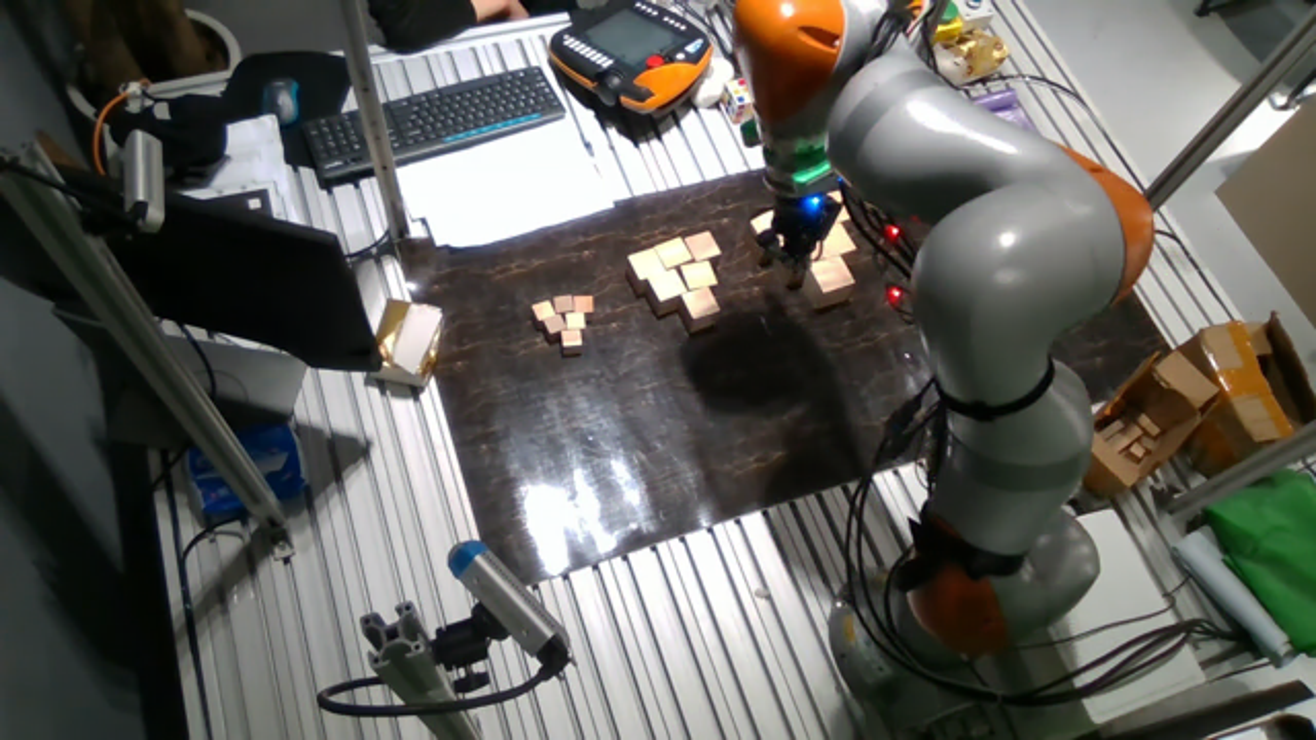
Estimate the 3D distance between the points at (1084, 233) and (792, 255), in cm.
56.9
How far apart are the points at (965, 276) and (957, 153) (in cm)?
15.8
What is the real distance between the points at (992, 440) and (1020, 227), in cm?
21.1
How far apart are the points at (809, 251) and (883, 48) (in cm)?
35.6
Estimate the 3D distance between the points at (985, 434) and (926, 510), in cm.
14.0
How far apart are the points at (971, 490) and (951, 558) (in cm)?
7.7
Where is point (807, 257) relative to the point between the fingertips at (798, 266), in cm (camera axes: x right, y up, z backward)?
0.8, 0.9, 2.4
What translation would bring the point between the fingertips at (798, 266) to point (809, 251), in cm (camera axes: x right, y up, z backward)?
1.0, 1.7, 3.2
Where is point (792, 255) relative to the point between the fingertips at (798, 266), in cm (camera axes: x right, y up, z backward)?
-1.5, 0.9, 4.5
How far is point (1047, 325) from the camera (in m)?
0.777
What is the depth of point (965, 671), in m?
0.991
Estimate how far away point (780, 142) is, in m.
1.114
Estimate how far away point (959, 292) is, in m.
0.766
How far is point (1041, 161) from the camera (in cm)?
82.8
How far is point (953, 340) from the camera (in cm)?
79.1
